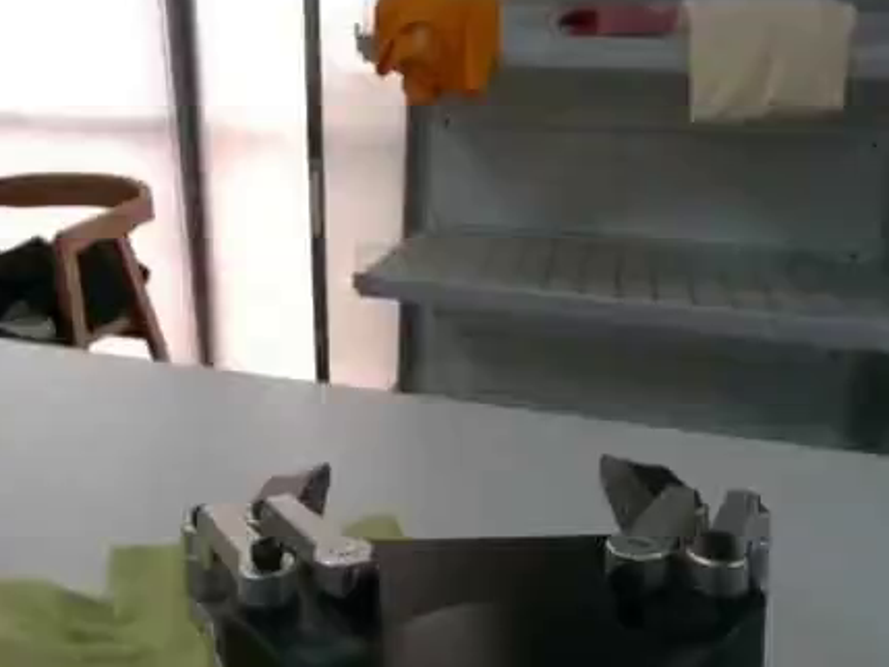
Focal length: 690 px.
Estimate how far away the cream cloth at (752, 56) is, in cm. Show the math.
True size ≈ 19.3 cm
Endpoints: (689, 60), (848, 52)
Size in pixels = sqrt((848 - 689)^2 + (60 - 52)^2) = 159 px
Distance from the camera = focal length * true size / size in pixels = 690 * 19.3 / 159 = 83.8 cm
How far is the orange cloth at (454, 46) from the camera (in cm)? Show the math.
True size ≈ 17.3 cm
Endpoints: (378, 46), (498, 46)
Size in pixels = 498 - 378 = 120 px
Distance from the camera = focal length * true size / size in pixels = 690 * 17.3 / 120 = 99.5 cm
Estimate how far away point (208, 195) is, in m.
1.818
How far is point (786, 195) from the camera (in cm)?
125.7
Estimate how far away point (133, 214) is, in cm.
159.9
